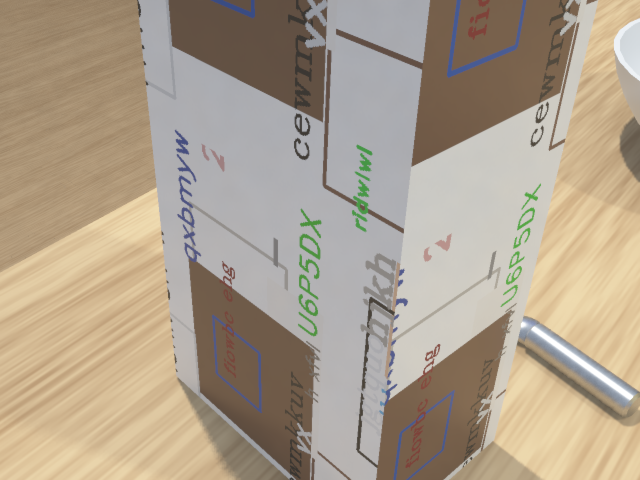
How much farther the spot at pixel 635,93 is than the spot at pixel 336,61 from the camera: 9.0 inches.
How much farther the spot at pixel 636,64 is than the spot at pixel 195,286 from the camera: 7.9 inches.
How much farther the spot at pixel 155,51 is than the spot at pixel 425,113 from the camera: 2.3 inches.
Along the camera's viewing axis, the spot at pixel 303,473 is 9.6 inches out.
